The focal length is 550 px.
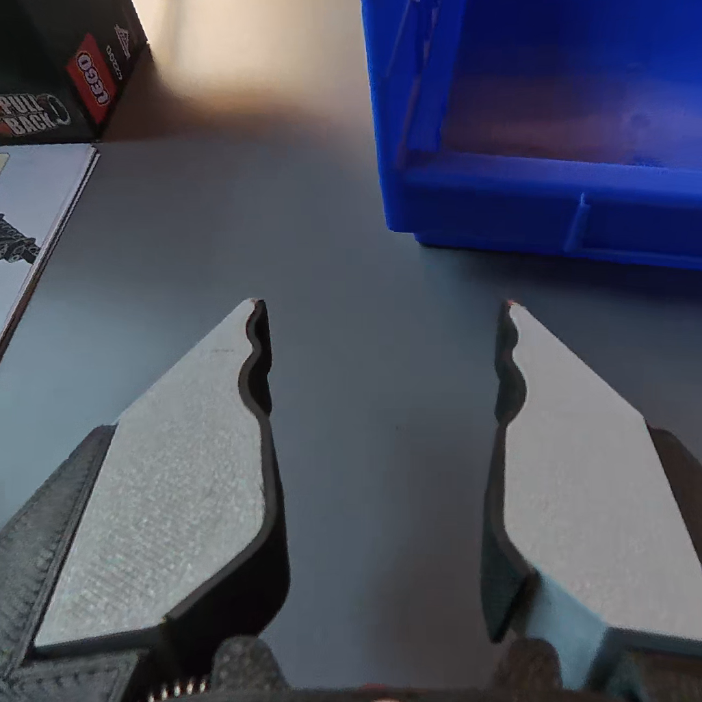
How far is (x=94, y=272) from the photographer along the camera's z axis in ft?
0.771

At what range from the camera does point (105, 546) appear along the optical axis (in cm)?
7.3

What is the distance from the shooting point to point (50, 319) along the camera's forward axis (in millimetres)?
224

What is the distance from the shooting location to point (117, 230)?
0.247 metres

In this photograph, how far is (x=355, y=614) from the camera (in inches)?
6.13

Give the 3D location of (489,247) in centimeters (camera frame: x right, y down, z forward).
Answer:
(5.6, -4.1, 21.5)

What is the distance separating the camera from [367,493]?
0.570 feet

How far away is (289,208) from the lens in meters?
0.245

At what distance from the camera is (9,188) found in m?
0.268

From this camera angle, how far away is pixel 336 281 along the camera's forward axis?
22.0 centimetres

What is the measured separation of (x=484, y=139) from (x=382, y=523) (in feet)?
0.599

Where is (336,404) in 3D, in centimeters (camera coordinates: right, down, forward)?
(-0.4, 1.9, 19.2)

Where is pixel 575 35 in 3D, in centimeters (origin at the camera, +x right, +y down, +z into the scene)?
(12.2, -17.0, 29.2)

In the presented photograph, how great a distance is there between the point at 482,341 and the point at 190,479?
139 millimetres
